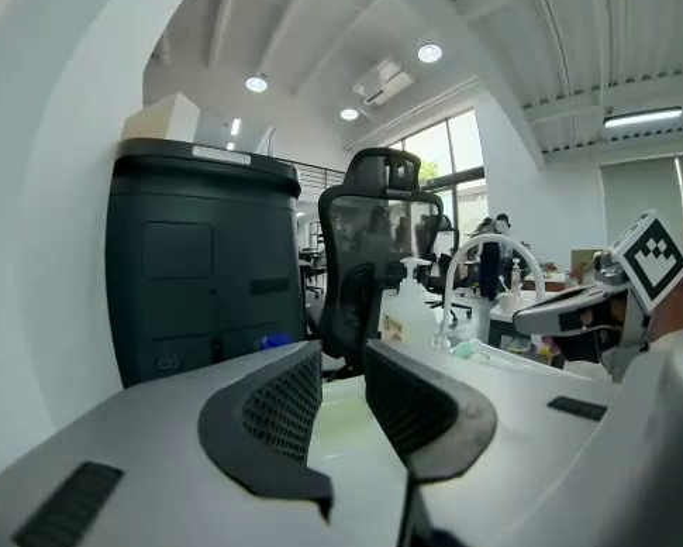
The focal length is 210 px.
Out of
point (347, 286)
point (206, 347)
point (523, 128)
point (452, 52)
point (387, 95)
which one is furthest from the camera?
point (387, 95)

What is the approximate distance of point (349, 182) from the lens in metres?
0.720

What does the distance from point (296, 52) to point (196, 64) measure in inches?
98.95

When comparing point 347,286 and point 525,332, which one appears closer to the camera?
point 525,332

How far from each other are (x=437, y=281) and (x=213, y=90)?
630.8cm

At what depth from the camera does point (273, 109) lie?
461.3 cm

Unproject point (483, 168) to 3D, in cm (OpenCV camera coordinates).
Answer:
(345.5, -242.6, 413.3)

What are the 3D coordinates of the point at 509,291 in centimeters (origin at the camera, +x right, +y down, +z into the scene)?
(88.3, 12.1, 96.4)

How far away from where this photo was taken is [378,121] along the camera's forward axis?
221.20 inches

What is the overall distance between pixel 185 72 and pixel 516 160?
26.172 ft

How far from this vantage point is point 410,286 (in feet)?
1.249

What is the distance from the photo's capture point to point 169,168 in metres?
0.348

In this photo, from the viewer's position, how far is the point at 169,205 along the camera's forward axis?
1.228 ft

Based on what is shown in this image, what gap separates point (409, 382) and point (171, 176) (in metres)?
0.552

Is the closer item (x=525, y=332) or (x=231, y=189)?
(x=525, y=332)

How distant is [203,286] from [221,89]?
6.151 meters

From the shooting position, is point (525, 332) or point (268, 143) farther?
point (268, 143)

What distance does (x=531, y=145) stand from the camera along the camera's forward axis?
241.7 centimetres

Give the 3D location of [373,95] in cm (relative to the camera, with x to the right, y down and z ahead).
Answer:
(88.8, -480.7, 452.2)

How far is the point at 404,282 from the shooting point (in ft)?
1.265

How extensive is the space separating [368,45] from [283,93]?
263.3 cm

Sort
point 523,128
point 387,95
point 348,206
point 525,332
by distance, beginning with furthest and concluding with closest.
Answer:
1. point 387,95
2. point 523,128
3. point 348,206
4. point 525,332

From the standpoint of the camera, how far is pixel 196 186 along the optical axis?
402 millimetres
